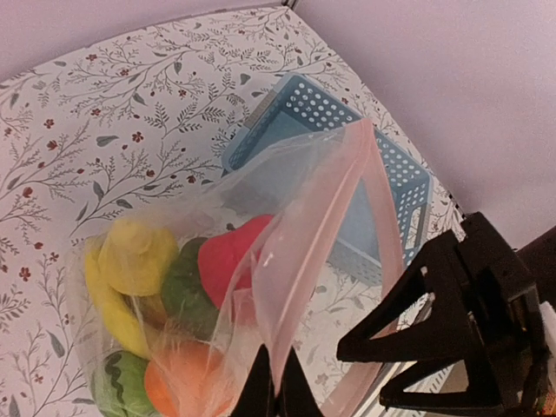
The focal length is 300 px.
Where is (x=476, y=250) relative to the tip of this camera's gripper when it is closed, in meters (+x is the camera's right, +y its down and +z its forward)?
(0.087, -0.032, 0.014)

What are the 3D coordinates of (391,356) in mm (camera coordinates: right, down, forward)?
(52, 69, 115)

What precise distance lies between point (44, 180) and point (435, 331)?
425mm

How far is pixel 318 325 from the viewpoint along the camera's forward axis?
371 mm

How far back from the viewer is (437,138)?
0.610m

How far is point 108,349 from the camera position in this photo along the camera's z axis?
0.253 meters

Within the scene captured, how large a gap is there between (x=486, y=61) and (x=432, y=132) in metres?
0.217

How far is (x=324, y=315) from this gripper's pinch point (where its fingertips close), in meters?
0.309

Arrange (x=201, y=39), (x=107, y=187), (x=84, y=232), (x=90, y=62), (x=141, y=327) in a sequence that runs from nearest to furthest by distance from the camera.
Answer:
(x=141, y=327)
(x=84, y=232)
(x=107, y=187)
(x=90, y=62)
(x=201, y=39)

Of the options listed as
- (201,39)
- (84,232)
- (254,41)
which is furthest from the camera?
(254,41)

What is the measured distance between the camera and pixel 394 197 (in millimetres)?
506

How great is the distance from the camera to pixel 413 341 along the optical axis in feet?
0.350

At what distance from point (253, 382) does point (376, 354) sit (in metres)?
0.080

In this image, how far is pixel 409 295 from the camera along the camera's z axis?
0.469 feet

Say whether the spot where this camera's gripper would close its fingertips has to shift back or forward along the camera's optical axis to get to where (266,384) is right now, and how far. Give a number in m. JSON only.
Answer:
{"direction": "back", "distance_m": 0.026}

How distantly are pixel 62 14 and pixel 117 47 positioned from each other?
0.398ft

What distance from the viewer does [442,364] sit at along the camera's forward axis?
144mm

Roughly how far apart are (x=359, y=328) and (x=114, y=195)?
0.321m

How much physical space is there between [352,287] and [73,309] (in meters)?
0.370

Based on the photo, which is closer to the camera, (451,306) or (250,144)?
(451,306)

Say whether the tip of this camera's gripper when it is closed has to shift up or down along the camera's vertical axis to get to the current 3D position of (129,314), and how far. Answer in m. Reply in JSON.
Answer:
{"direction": "down", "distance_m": 0.049}

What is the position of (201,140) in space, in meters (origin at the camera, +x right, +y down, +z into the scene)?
(-0.105, -0.092, 0.410)

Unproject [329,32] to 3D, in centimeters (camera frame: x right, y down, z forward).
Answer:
(13.6, -43.1, 65.0)

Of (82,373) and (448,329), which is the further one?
(82,373)

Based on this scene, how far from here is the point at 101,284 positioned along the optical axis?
0.801 ft

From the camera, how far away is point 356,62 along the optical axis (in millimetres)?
651

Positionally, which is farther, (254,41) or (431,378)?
(254,41)
